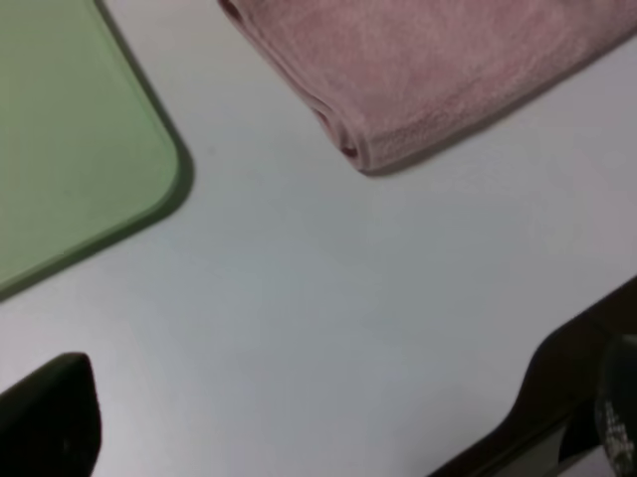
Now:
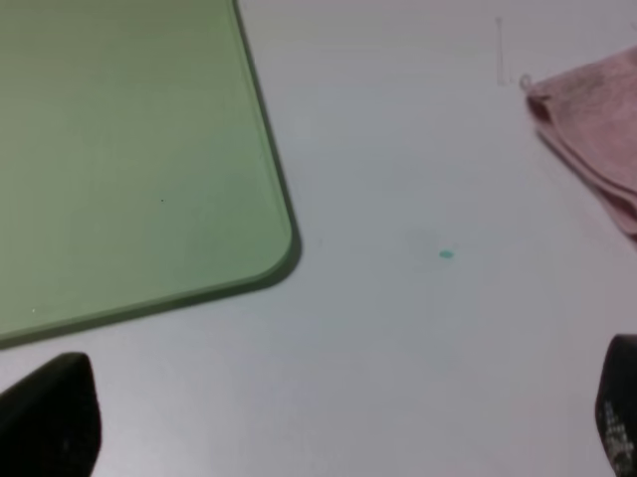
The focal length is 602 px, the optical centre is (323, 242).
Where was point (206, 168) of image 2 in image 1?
[55, 94]
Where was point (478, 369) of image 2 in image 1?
[407, 248]
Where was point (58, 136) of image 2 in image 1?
out of view
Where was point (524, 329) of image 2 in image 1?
[444, 194]
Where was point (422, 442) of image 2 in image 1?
[367, 336]
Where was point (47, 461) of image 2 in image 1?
on the gripper
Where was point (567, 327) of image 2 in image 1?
[486, 181]
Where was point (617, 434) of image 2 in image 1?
on the gripper
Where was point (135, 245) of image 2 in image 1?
[1, 207]
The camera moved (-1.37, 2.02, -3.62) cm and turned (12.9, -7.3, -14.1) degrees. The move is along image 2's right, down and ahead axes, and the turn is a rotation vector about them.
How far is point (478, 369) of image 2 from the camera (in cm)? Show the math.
Match in image 1: (407, 248)
Lens distortion: small
Without the rotation = (407, 248) rotated by (-12.9, 7.3, 14.1) degrees = (469, 419)
Shift in y = 419 - 369 = 50 px
Pixels from centre = 419 - 242 = 177 px
Depth = (focal length * move down - pixels from centre * move ahead) / shift = (602 * 2.02 - 177 * (-3.62)) / 50 = (1216.04 - (-640.74)) / 50 = 1856.78 / 50 = 37.1 cm
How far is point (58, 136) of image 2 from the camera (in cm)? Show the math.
Match in image 1: out of view, so can't triangulate
Depth: about 47.7 cm
